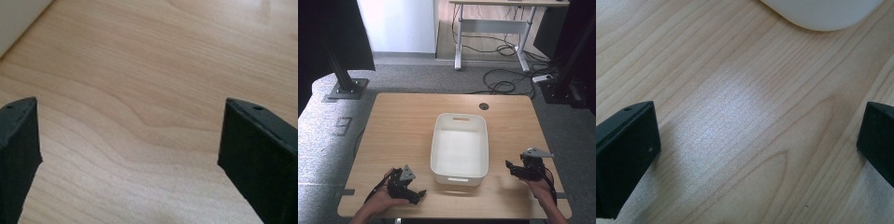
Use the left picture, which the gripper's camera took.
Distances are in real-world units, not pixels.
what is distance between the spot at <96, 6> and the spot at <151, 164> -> 13.3 cm
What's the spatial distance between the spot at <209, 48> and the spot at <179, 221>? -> 11.9 cm
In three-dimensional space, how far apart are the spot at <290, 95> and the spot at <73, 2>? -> 16.7 cm
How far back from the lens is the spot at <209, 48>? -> 21.4 cm
